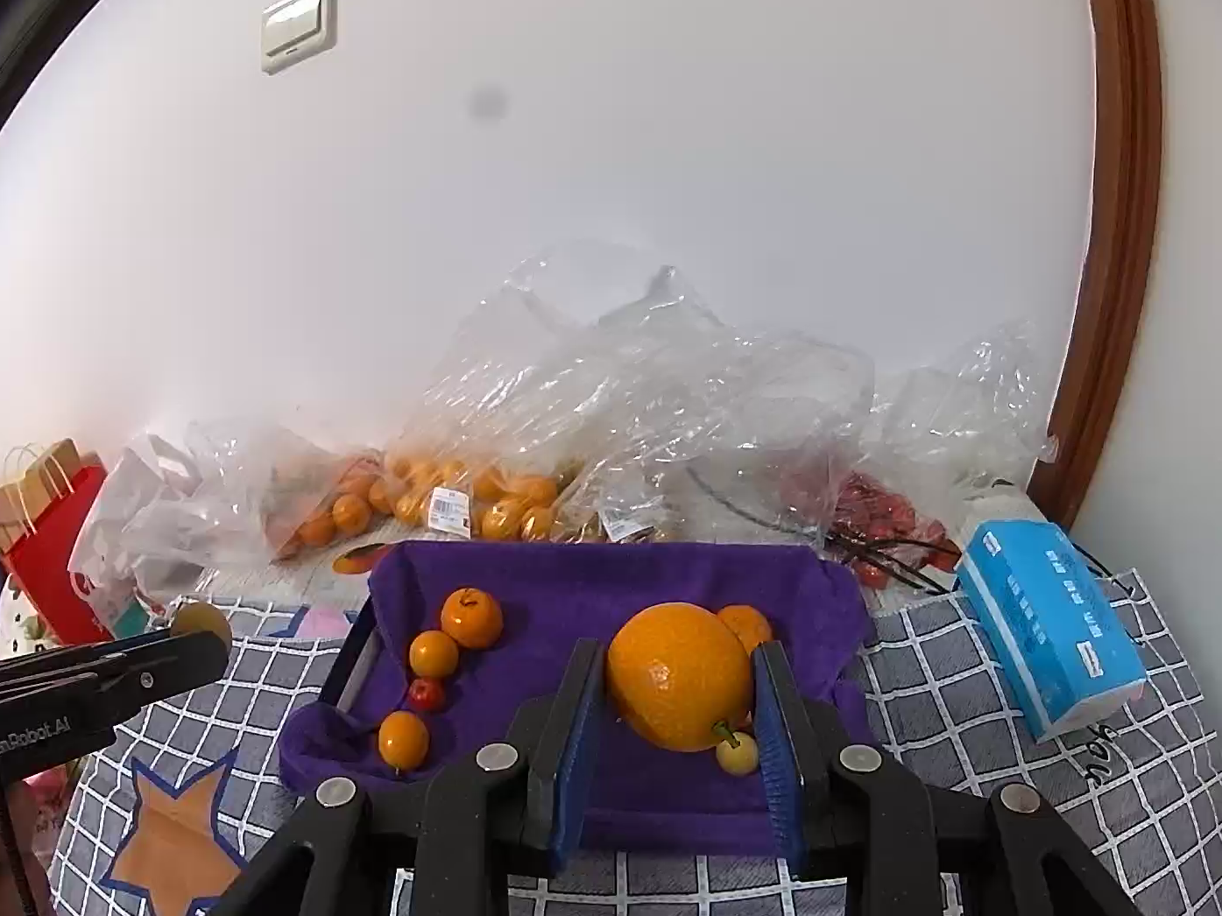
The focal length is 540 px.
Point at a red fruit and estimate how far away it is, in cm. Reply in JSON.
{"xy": [426, 694], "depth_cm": 30.2}
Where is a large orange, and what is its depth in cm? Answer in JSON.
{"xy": [680, 675], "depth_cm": 10.4}
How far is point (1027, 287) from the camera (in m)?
0.428
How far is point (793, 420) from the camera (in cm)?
33.8
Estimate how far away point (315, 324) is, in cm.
43.2
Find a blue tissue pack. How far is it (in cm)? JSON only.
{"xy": [1050, 629], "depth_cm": 27.6}
